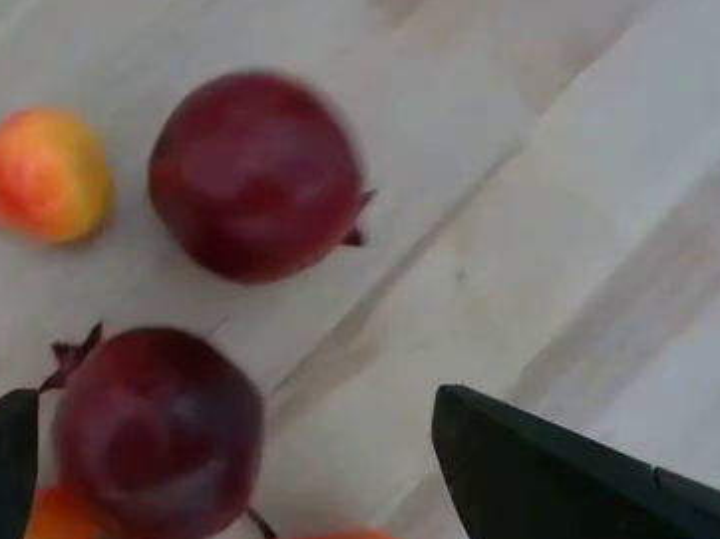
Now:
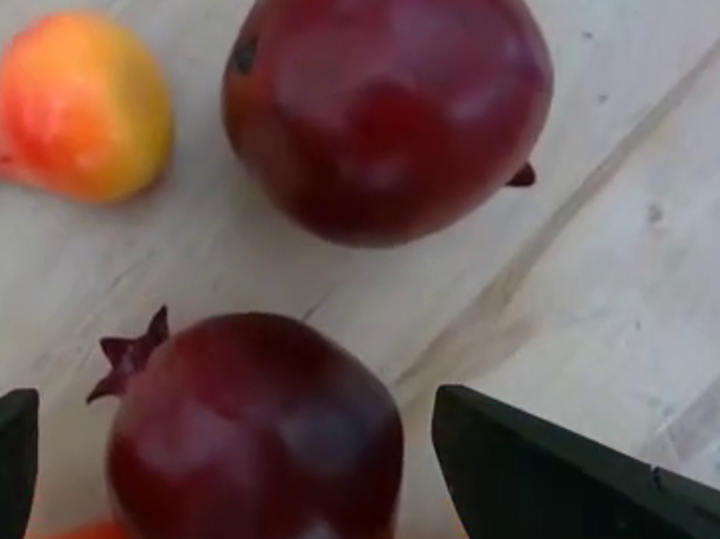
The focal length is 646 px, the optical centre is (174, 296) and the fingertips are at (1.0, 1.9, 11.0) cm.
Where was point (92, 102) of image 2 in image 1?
[54, 171]
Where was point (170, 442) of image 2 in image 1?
[97, 416]
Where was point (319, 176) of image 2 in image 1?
[210, 232]
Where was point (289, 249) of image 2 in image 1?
[196, 283]
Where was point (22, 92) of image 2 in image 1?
[3, 162]
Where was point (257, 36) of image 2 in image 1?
[170, 138]
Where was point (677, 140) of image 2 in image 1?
[474, 222]
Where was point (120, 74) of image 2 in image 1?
[75, 153]
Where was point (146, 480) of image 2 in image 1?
[81, 442]
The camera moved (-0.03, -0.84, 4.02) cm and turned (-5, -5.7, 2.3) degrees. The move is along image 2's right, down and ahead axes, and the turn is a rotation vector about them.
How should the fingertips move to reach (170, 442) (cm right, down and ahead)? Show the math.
In image 1: (97, 416)
Lens distortion: small
With the camera's turn undone = (97, 416) rotated by (5, 5.7, -2.3) degrees = (166, 360)
Parallax in y = 360 − 442 = -82 px
Pixels from centre = 360 − 296 = 64 px
Depth = (focal length × move down − pixels from centre × move ahead) / parallax = (646 × (-0.84) − 64 × 4.02) / (-82) = (-542.64 − 257.28) / (-82) = -799.92 / (-82) = 9.8 cm
Right of the camera = (x − centre x) × depth / focal length = (170 − 174) × 9.8 / 646 = -0.1 cm
Down from the camera = (y − centre y) × depth / focal length = (442 − 296) × 9.8 / 646 = 2.2 cm
From the fingertips = (right, down, depth) − fingertips = (-0.1, 2.2, 9.8) − (1.0, 1.9, 11.0) = (-1.1, 0.3, -1.2) cm
Between the fingers? yes
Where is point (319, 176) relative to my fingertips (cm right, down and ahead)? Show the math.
In image 1: (210, 232)
Lens distortion: small
With the camera's turn undone = (210, 232) rotated by (5, 5.7, -2.3) degrees = (272, 171)
Parallax in x = 272 − 319 = -47 px
Pixels from centre = 272 − 174 = 98 px
Depth = (focal length × move right − pixels from centre × move ahead) / parallax = (646 × (-0.03) − 98 × 4.02) / (-47) = (-19.38 − 393.96) / (-47) = -413.34 / (-47) = 8.8 cm
Right of the camera = (x − centre x) × depth / focal length = (319 − 174) × 8.8 / 646 = 2.0 cm
Down from the camera = (y − centre y) × depth / focal length = (176 − 296) × 8.8 / 646 = -1.6 cm
From the fingertips = (right, down, depth) − fingertips = (2.0, -1.6, 8.8) − (1.0, 1.9, 11.0) = (1.0, -3.5, -2.2) cm
Between the fingers? no
